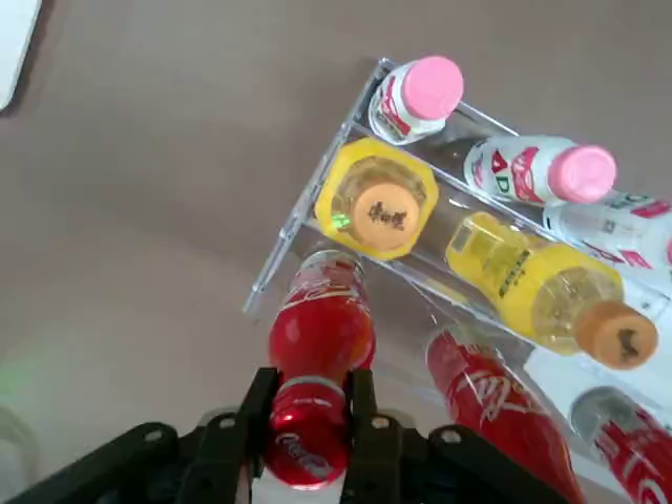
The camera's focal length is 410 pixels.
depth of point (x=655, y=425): 28 cm
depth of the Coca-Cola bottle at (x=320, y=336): 17 cm
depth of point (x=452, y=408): 25 cm
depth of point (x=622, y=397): 31 cm
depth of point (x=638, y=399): 31 cm
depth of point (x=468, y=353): 27 cm
